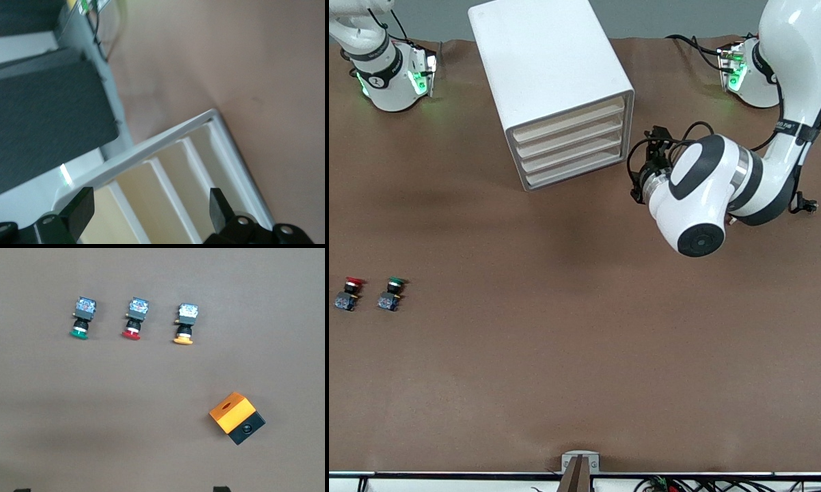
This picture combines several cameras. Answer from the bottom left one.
The Euclidean distance from the yellow button at (186, 323) to the spot at pixel (63, 472) measures 41.8 centimetres.
The distance from the camera to the yellow button at (186, 323) is 62.4 centimetres.
A string stretched from the spot at pixel (186, 486) to the spot at pixel (283, 258) would measure 52.5 centimetres.
The real-world distance between the spot at pixel (123, 474) and the spot at pixel (233, 326) is approximately 39.7 centimetres.
Measured from the camera, the spot at pixel (186, 486) is 68.3 centimetres away.
